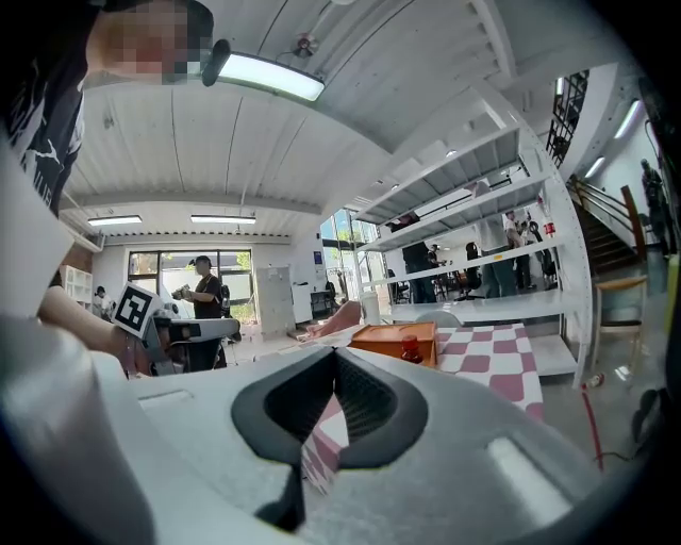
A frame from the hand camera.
> In this picture, how far from the camera is the surface at x=377, y=256?
7.27 m
> i need the depth for the surface at x=250, y=181
2.20 m
> Tell me the distance from the viewpoint to the surface at x=227, y=267.
4.02 m
> Which has the lower depth value, the surface at x=308, y=190 or the surface at x=442, y=332?
the surface at x=442, y=332
